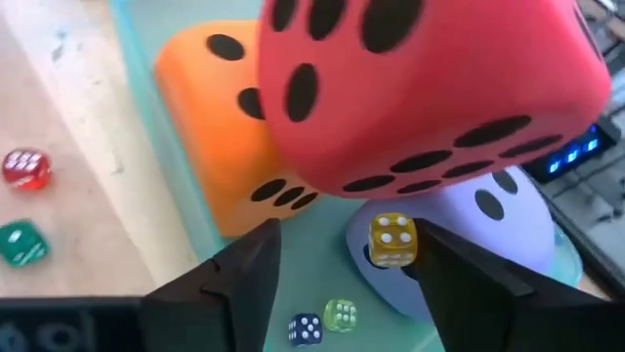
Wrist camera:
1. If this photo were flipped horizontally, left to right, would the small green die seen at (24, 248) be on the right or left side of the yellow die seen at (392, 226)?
Right.
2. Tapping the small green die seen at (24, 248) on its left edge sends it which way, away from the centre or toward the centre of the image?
Toward the centre.
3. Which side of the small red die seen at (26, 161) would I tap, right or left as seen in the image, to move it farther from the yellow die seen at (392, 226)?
Right.
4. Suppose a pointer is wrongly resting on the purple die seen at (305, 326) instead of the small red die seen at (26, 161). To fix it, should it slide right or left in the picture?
Left.
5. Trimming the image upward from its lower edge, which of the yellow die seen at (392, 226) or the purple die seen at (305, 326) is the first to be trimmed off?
The purple die.
